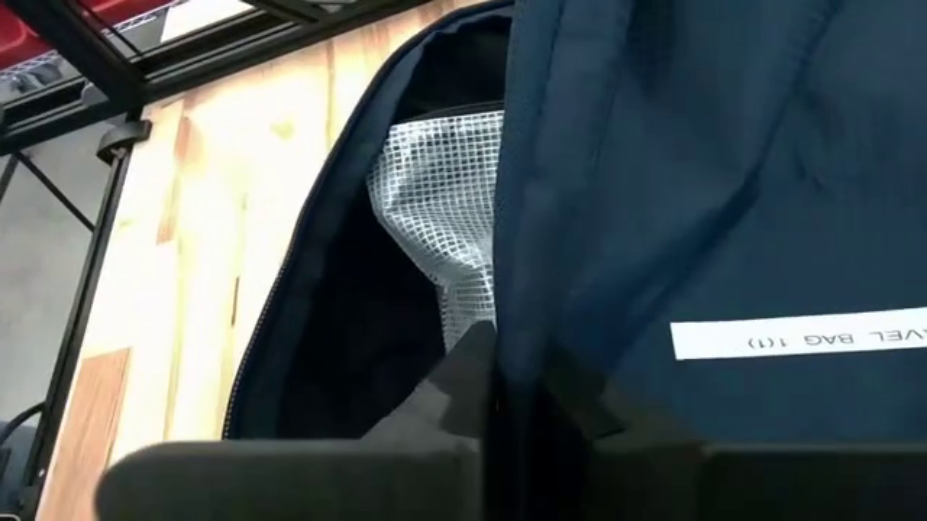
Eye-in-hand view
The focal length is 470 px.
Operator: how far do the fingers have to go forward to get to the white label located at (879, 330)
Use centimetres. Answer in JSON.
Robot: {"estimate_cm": 3.7}
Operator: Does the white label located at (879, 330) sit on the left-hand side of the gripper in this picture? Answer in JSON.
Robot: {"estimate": false}
